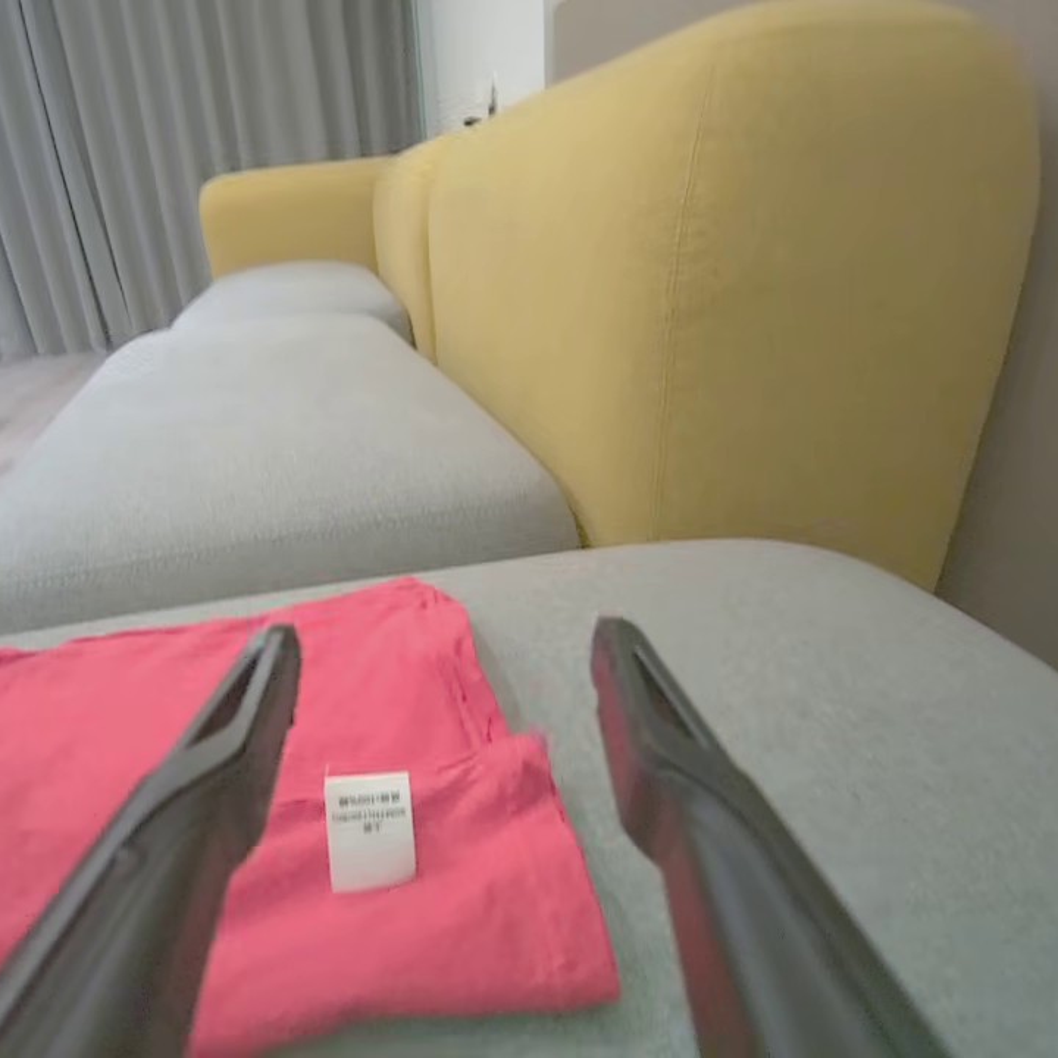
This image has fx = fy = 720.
Looking at this photo, what's the depth of the label at [372, 829]? I need it in inches. No need to be exact. Number only.
8

Ignore everything else; how wide is the label at [372, 829]? I need it in inches. No need to be exact. Number only.
1

